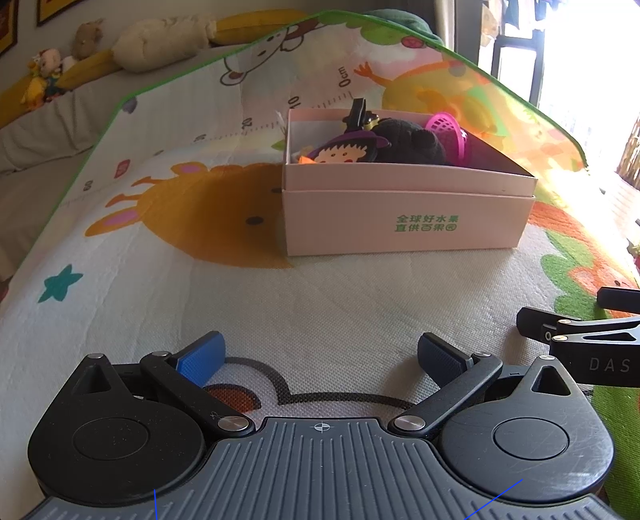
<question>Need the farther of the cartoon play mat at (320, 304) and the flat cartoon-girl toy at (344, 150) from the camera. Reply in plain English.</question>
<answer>The flat cartoon-girl toy is further away.</answer>
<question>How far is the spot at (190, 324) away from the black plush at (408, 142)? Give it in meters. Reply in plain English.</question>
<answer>Around 0.218 metres, point to point.</answer>
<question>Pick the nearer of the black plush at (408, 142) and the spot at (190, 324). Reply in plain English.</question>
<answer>The spot at (190, 324), by the look of it.</answer>
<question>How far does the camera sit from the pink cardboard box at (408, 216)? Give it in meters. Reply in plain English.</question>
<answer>About 0.193 metres from the camera.</answer>
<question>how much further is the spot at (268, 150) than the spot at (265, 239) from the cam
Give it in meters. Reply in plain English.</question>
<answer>Roughly 0.181 metres farther from the camera.</answer>
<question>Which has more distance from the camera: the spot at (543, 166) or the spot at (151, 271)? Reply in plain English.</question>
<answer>the spot at (543, 166)</answer>
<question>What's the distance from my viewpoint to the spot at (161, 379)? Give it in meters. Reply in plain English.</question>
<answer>It's 0.073 metres away.</answer>
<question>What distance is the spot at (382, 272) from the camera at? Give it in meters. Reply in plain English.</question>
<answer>It's 0.200 metres away.</answer>
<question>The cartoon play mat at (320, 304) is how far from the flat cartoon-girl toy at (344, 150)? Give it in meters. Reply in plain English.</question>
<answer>Approximately 0.143 metres.</answer>
